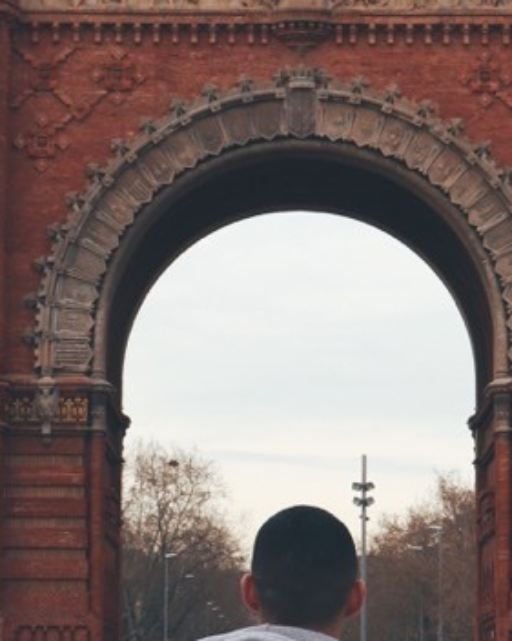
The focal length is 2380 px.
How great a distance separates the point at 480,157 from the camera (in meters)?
45.1

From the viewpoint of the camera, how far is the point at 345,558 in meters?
4.96

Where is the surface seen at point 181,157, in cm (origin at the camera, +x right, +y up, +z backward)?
(-141, 309, -4529)

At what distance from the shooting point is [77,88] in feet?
150

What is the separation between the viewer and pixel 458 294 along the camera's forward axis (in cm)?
5052

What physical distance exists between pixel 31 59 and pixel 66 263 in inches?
159

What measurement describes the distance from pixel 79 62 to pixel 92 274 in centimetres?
413

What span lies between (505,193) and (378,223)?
6.17 m

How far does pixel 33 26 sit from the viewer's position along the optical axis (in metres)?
45.8

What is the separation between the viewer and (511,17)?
45652 millimetres

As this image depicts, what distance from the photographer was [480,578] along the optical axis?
161 ft

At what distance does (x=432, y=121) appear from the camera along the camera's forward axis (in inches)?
1779

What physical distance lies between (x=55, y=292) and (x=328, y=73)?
6.65m

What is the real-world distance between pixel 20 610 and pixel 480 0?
14.5 m

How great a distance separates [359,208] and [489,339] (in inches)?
175

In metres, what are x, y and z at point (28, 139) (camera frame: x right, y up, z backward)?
(-4.32, 3.44, -45.42)

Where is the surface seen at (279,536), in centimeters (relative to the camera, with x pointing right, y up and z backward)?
(5, -45, -499)

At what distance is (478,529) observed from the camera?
49.3 m
